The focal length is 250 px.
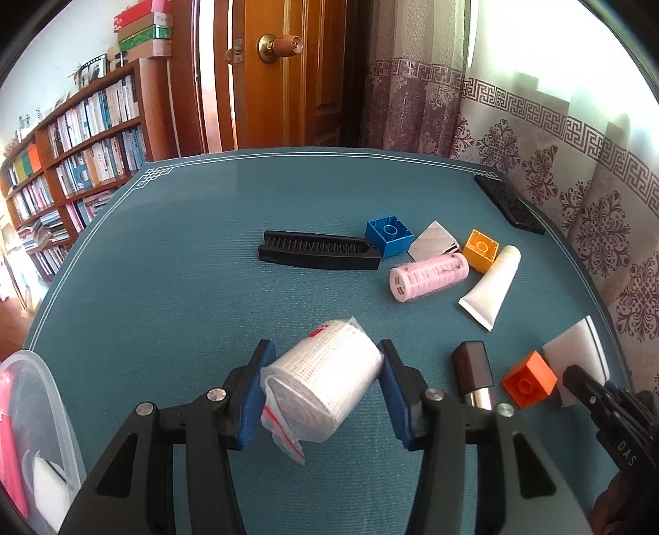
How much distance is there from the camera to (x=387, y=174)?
35.5 cm

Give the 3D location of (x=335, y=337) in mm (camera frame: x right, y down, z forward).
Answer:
(4, 23, 101)

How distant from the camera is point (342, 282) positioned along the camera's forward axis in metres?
0.204

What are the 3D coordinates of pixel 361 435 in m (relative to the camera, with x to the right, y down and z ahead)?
(0.021, 0.089, 0.126)

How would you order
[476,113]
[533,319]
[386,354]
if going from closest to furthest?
[386,354]
[533,319]
[476,113]

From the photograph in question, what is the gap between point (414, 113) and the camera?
1.521 feet

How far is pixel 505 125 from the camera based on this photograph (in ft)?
1.202

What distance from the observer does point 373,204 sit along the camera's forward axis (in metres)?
0.289

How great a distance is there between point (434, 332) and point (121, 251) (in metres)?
0.332

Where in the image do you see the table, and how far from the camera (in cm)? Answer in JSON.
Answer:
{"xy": [165, 268], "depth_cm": 20.8}

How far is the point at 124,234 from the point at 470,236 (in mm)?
400

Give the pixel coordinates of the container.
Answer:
(37,394)

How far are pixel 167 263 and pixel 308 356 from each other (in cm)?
19.4

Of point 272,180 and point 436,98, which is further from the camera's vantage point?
point 436,98

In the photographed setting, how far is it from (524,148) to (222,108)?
1.456 meters

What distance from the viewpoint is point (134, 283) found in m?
0.193

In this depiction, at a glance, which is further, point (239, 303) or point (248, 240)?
point (248, 240)

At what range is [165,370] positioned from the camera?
143 millimetres

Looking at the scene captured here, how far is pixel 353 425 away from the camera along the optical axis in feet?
0.428

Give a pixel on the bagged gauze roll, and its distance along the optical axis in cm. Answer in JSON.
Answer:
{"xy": [325, 387], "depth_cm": 8.2}
